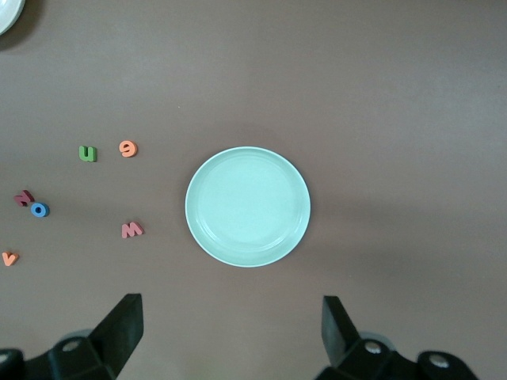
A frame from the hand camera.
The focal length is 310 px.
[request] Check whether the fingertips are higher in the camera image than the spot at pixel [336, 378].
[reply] Yes.
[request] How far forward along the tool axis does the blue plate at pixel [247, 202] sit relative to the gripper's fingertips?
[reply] The approach-axis offset between the TCP and the blue plate at pixel [247, 202] is 34 cm.
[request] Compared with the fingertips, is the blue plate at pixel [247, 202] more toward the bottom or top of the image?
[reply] The blue plate at pixel [247, 202] is closer to the top edge than the fingertips.
